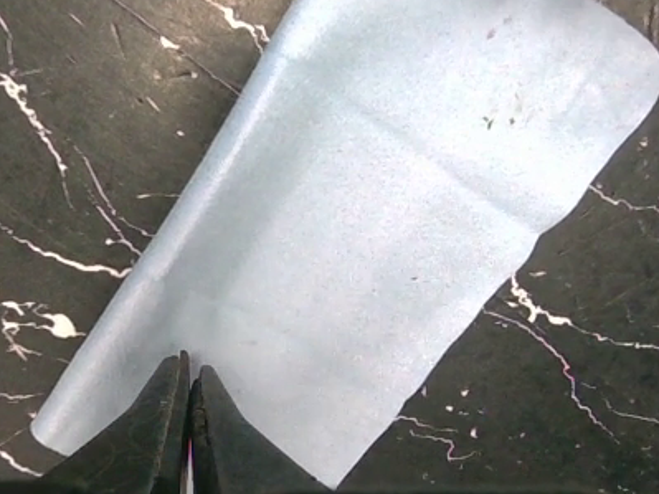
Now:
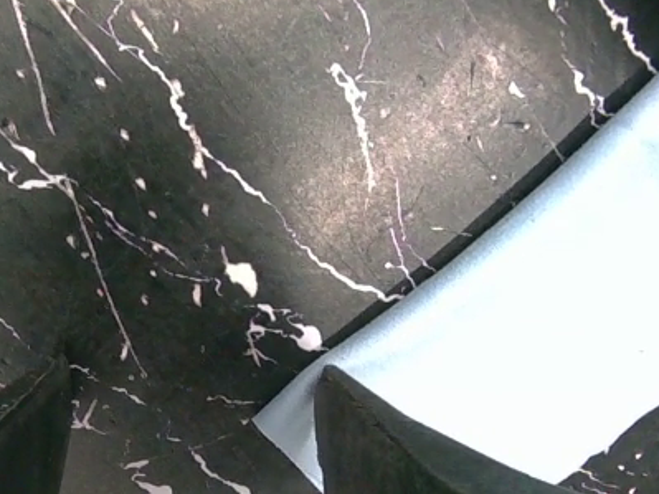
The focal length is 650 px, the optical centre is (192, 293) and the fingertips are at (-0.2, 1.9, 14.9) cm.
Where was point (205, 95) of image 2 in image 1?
out of view
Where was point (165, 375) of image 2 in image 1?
out of view
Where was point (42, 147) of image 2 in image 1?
out of view
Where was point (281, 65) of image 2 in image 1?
out of view
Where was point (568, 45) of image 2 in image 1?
out of view
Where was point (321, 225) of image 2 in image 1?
[31, 218]
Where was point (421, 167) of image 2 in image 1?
[105, 141]
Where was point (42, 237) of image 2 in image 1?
out of view
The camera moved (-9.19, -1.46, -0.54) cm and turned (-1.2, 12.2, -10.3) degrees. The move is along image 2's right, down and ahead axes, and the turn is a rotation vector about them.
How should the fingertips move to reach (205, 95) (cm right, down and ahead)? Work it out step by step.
In image 1: out of view, so can't triangulate
Depth ~ 13.2 cm
Right of the camera = (x - centre x) * depth / focal length = (205 - 192) * 13.2 / 650 = 0.3 cm
Down from the camera = (y - centre y) * depth / focal length = (95 - 293) * 13.2 / 650 = -4.0 cm
From the fingertips = (right, down, depth) - fingertips = (0.3, -4.0, 13.2) - (-0.2, 1.9, 14.9) = (0.5, -5.9, -1.7) cm
Between the fingers? no
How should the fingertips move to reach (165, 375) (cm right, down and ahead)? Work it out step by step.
In image 1: out of view, so can't triangulate
Depth ~ 15.3 cm
Right of the camera = (x - centre x) * depth / focal length = (165 - 192) * 15.3 / 650 = -0.6 cm
Down from the camera = (y - centre y) * depth / focal length = (375 - 293) * 15.3 / 650 = 1.9 cm
From the fingertips = (right, down, depth) - fingertips = (-0.6, 1.9, 15.3) - (-0.2, 1.9, 14.9) = (-0.4, 0.0, 0.4) cm
Between the fingers? yes
